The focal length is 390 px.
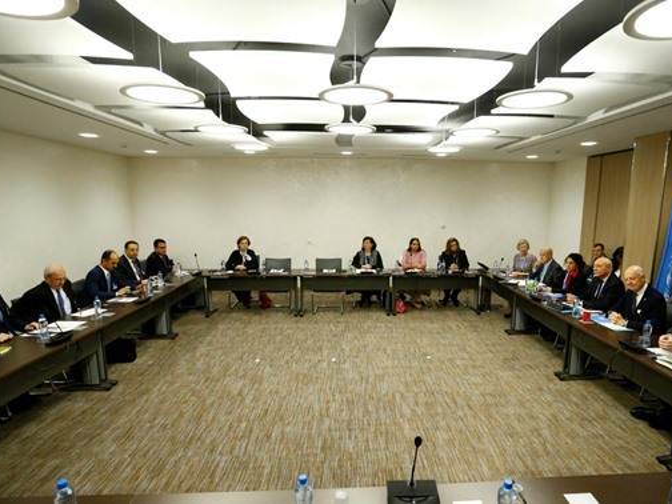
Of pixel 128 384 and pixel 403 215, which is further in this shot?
pixel 403 215

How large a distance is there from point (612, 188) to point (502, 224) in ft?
8.52

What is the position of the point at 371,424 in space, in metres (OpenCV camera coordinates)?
(0.33, 1.58, 3.55)

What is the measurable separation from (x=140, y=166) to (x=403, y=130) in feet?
21.4

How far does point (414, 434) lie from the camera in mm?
3422

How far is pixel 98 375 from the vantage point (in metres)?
4.31

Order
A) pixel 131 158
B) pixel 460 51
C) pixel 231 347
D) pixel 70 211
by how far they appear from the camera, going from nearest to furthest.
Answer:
1. pixel 460 51
2. pixel 231 347
3. pixel 70 211
4. pixel 131 158

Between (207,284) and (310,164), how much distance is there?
154 inches

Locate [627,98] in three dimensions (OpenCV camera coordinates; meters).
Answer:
(2.91, -1.54, 3.82)

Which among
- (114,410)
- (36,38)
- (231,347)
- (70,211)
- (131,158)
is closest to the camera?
(36,38)

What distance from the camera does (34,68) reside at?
3.18m

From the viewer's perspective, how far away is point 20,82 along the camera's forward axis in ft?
11.4

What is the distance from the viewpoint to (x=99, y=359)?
4301 millimetres

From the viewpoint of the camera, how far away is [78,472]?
2971 millimetres

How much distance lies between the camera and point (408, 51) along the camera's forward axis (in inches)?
123

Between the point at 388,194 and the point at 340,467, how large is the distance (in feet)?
23.8

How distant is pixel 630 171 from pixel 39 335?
8931mm

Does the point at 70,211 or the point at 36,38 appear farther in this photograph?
the point at 70,211

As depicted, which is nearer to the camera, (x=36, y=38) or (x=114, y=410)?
(x=36, y=38)

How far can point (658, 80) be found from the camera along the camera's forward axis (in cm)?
330

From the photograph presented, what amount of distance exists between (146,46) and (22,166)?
4.55 meters

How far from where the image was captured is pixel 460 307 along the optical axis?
7.61 metres

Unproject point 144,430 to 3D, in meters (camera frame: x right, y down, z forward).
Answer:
(-1.71, 1.60, 3.52)
